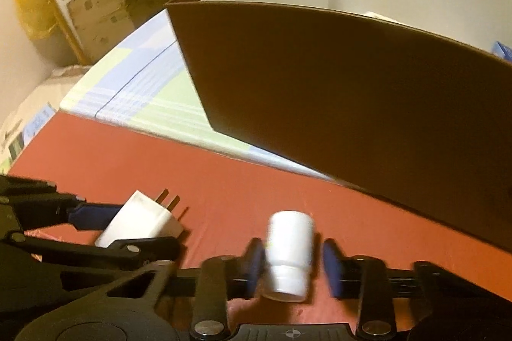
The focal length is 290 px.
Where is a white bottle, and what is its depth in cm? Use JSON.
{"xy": [290, 237], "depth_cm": 13.3}
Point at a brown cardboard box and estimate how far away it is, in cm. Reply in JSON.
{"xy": [111, 10], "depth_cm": 78.5}
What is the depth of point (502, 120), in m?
0.09
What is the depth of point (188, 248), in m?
0.18
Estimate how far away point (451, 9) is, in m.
0.25
